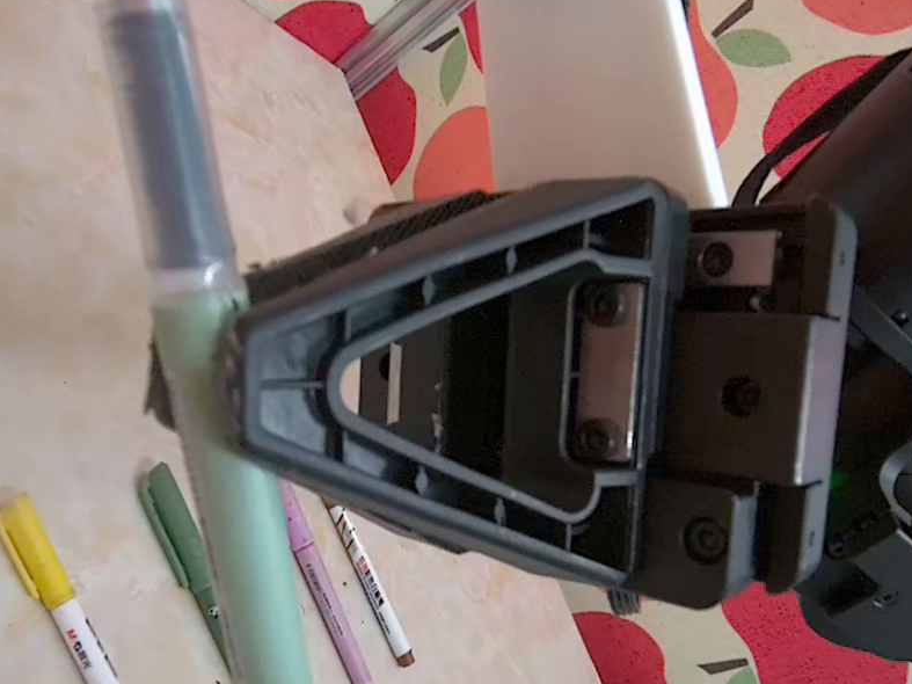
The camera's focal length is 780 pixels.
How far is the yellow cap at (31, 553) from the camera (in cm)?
27.2
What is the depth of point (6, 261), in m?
0.347
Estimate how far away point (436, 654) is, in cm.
51.4
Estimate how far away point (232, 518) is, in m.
0.097
